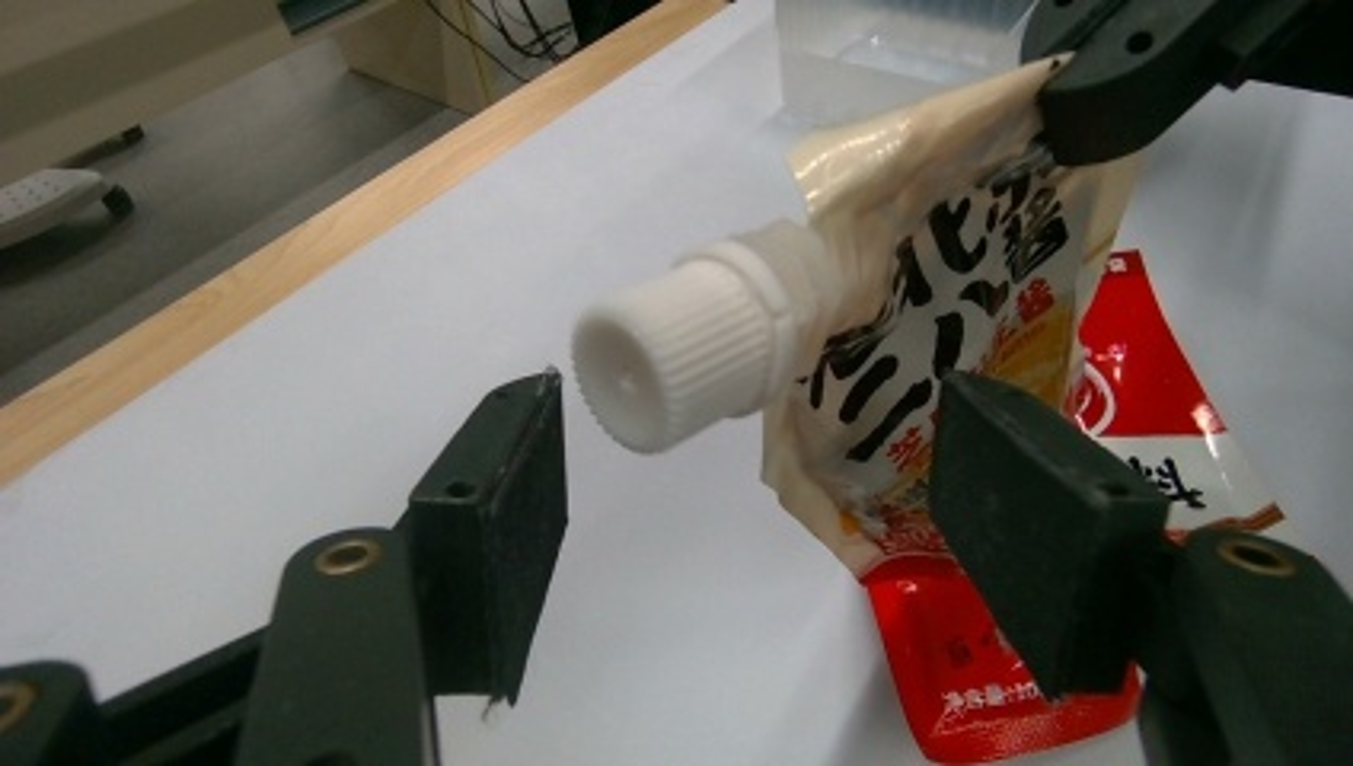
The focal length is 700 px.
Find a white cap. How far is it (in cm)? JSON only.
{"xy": [687, 343], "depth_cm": 7.6}
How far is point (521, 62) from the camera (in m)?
1.697
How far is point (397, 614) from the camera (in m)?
0.060
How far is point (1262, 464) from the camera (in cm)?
27.3
